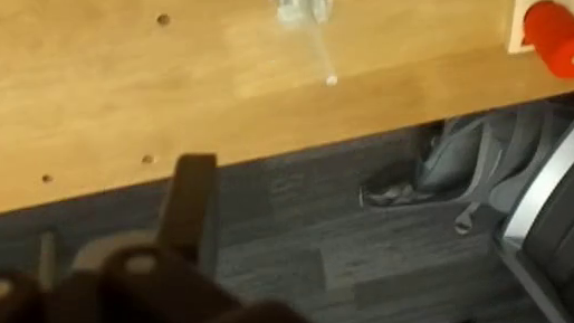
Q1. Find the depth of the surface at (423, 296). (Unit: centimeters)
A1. Its depth is about 207.4 cm.

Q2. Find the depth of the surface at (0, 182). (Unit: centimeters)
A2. Its depth is about 64.0 cm.

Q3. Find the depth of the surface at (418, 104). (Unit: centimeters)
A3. Its depth is about 66.4 cm.

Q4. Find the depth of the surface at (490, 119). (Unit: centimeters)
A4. Its depth is about 143.5 cm.

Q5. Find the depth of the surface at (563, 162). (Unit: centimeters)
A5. Its depth is about 115.8 cm.

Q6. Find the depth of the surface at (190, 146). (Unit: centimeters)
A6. Its depth is about 65.0 cm.

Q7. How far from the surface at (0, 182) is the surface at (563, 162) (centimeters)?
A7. Somewhere around 80.1 cm.

